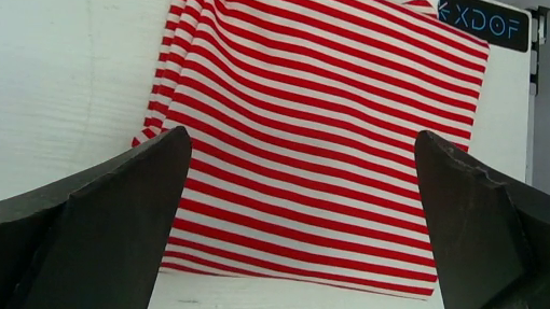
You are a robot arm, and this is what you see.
Q: How far left/right must the TCP travel to sit in line with the black label @ 502,27? Answer in centimetres. Answer in JSON. Use signs: + is right.
A: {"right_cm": 15.6}
Q: How much more must the gripper move forward for its fingers to be level with the striped fabric @ 302,81? Answer in centimetres. Answer in JSON.
A: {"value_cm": 9.6}
Q: How much reach is still needed along the approach axis to get level with the black label @ 502,27? Answer in centimetres. Answer in JSON.
A: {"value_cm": 18.0}
